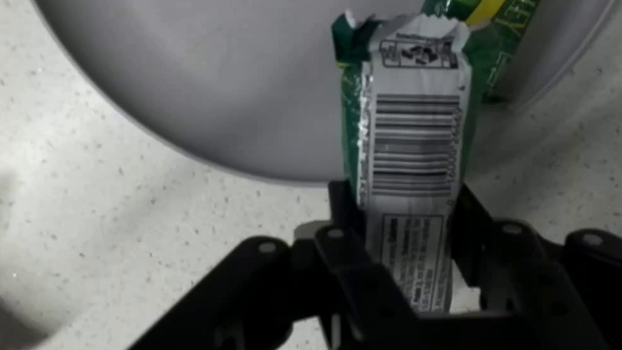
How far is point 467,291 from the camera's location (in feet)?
0.801

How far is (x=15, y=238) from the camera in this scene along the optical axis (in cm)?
24.8

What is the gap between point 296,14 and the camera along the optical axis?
207 mm

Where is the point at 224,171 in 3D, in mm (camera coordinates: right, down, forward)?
(-40, -2, 215)

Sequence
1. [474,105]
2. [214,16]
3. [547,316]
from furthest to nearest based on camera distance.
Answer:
[214,16] > [474,105] > [547,316]

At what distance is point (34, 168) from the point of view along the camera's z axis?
237mm

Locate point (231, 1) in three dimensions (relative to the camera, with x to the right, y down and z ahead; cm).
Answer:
(-3.6, -7.8, 20.7)

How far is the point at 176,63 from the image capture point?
0.214 m

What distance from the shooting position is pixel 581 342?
0.258 feet

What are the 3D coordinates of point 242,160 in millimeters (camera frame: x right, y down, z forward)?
(-32, -7, 217)

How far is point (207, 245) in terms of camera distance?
244 mm

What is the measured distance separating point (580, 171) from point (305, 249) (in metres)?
0.164

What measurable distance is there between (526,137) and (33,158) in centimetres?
24.4

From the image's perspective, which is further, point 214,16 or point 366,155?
point 214,16

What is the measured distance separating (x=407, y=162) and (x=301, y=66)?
9.0 cm

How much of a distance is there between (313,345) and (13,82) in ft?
0.669

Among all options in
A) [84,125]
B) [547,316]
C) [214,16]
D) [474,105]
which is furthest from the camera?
[84,125]

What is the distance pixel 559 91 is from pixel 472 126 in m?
0.097

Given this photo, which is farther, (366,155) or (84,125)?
(84,125)

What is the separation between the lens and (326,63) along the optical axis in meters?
0.212

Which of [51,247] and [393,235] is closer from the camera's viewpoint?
[393,235]

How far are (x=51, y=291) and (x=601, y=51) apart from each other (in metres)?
0.302

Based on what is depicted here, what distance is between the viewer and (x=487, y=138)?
222mm
